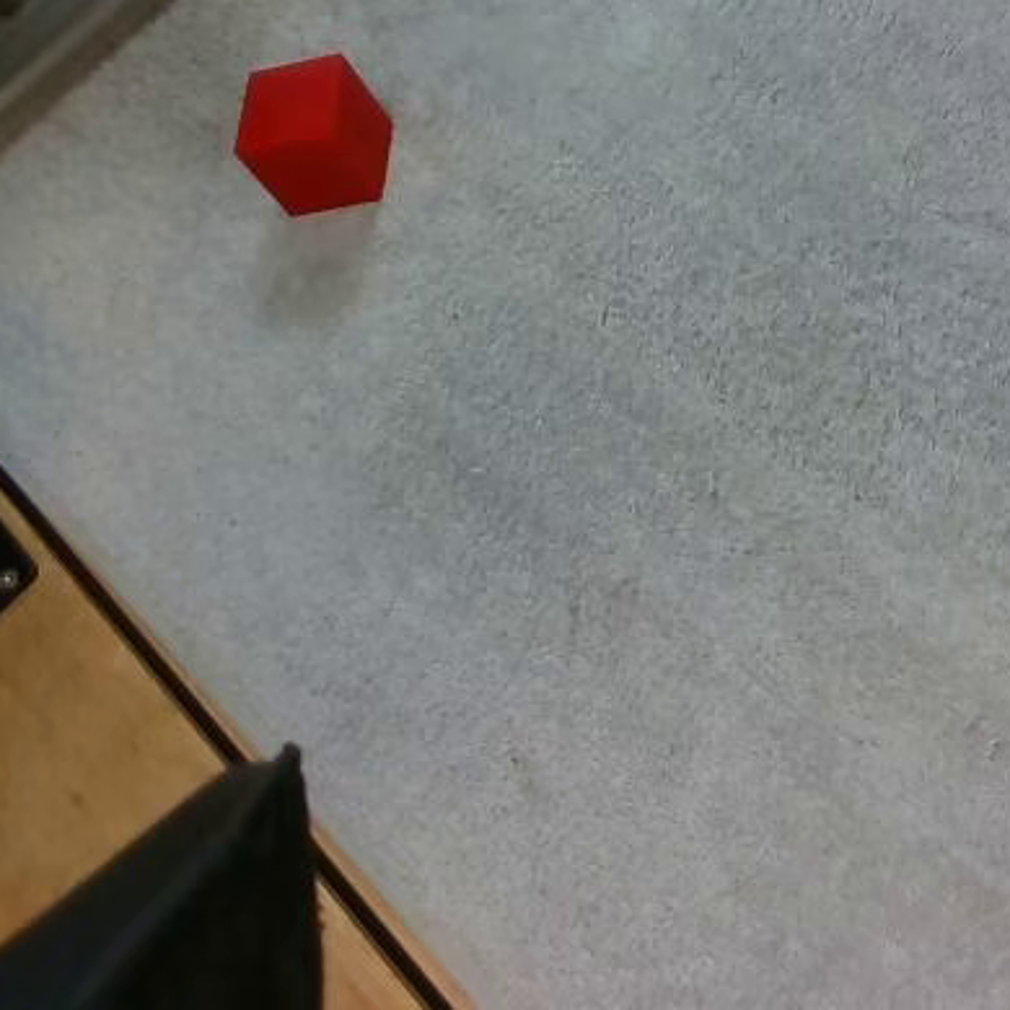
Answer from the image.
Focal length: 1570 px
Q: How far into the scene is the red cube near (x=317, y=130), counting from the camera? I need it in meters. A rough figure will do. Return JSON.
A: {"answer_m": 0.57}
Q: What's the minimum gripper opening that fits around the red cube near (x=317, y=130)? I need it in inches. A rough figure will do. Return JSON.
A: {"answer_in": 2}
